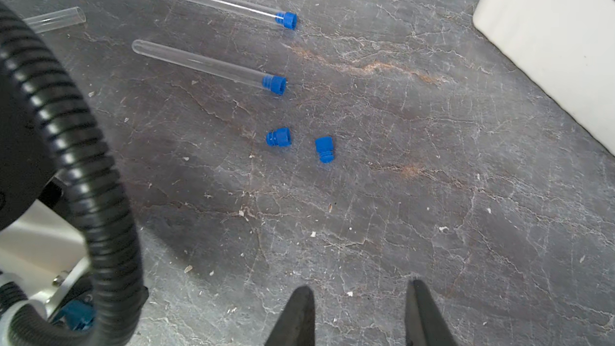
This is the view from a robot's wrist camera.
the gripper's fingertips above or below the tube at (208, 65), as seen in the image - below
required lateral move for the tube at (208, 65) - left
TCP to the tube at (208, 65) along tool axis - 10.5 in
